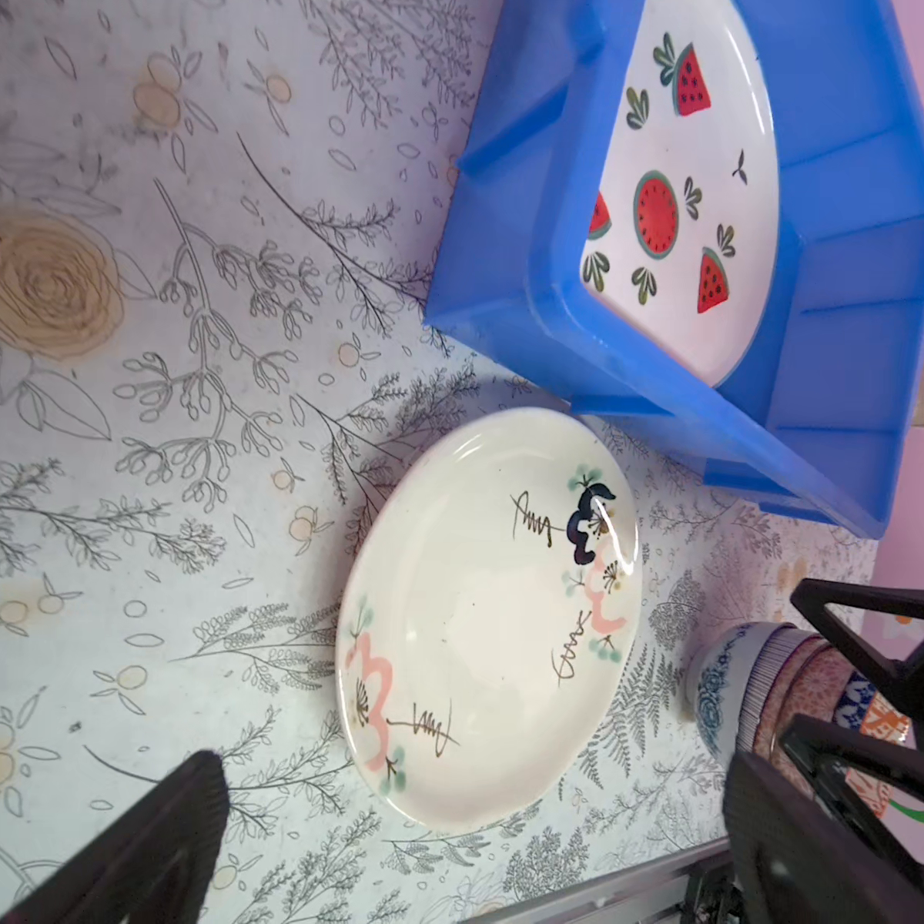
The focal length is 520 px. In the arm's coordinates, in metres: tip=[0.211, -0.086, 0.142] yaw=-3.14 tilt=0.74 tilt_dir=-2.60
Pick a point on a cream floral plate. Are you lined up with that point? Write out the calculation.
Cream floral plate: pixel (492, 601)
Where the gripper would land if lowered vertically: (253, 592)
Gap right in the image: about 0.114 m
Gap up in the image: about -0.025 m
Image right, in the arm's axes = (cos(yaw), sin(yaw)) = (cos(-3.14), sin(-3.14)) = (-1.000, -0.002)
Image up, in the arm's axes = (-sin(yaw), cos(yaw)) = (0.002, -1.000)
Move = gap right * image right + gap up * image up = 0.114 * (-1.000, -0.002) + (-0.025) * (0.002, -1.000) = (-0.114, 0.025) m
Goal = tip + move = (0.211, -0.086) + (-0.114, 0.025) = (0.097, -0.061) m
Length of the move = sqrt((-0.114)^2 + 0.025^2) = 0.117 m
Lined up (within 0.02 m)? 0.117 >= 0.02, so no
